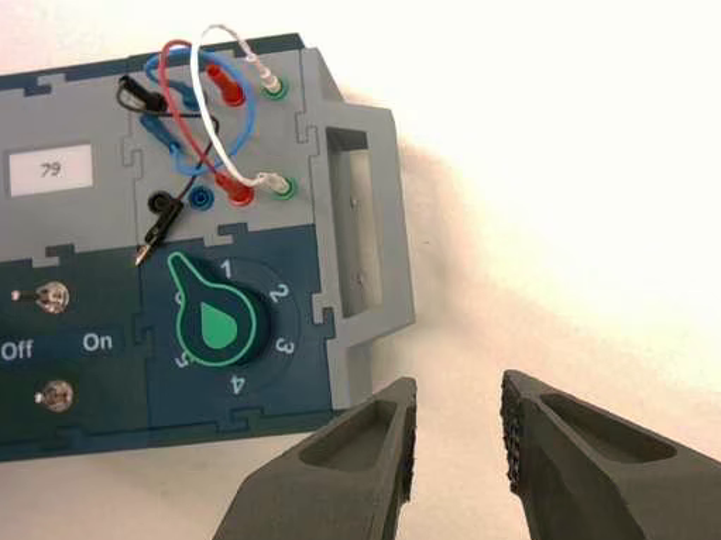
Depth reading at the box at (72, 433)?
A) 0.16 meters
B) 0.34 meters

B

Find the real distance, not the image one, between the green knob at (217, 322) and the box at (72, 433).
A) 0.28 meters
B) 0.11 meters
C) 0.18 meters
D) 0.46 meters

B

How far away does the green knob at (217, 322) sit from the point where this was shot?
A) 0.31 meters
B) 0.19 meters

A

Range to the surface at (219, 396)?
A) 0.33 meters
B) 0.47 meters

A

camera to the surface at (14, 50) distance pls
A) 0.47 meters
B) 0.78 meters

A

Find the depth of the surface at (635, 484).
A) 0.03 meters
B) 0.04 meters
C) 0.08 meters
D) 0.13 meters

C

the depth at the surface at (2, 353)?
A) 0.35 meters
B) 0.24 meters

A

